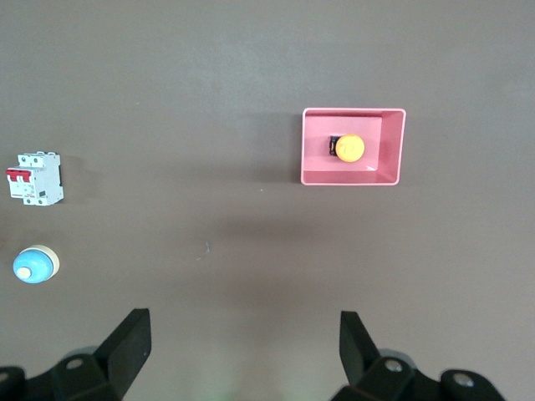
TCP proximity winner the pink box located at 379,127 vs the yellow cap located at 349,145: the yellow cap
